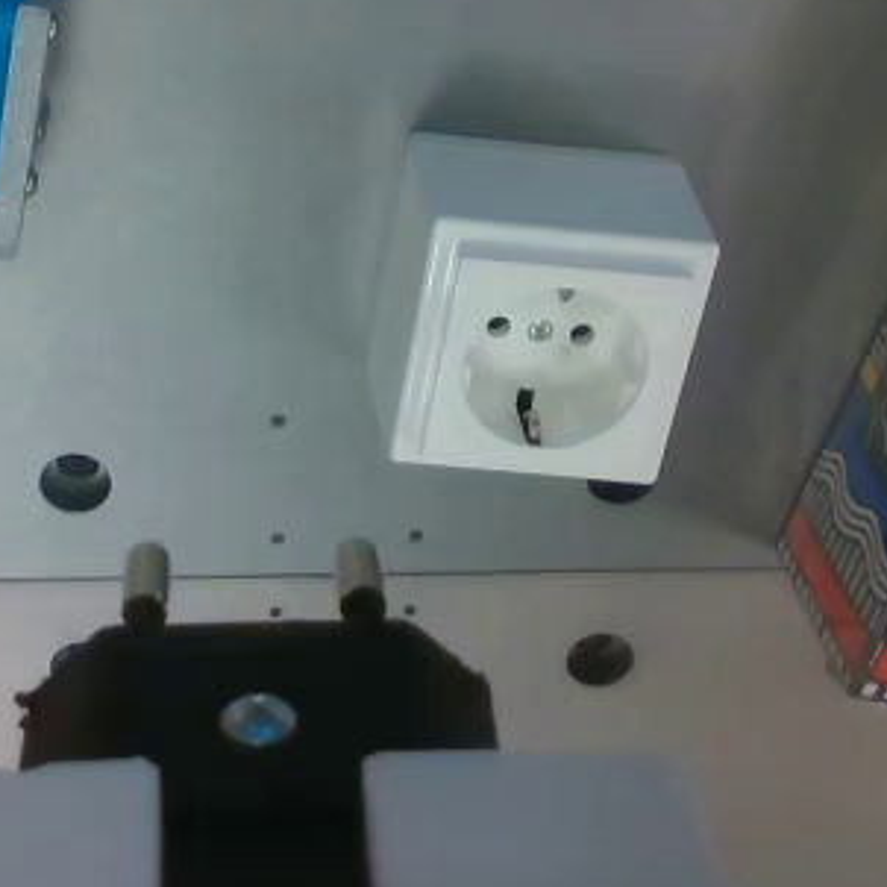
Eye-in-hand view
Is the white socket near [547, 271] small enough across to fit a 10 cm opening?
yes
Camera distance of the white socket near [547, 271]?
370 mm
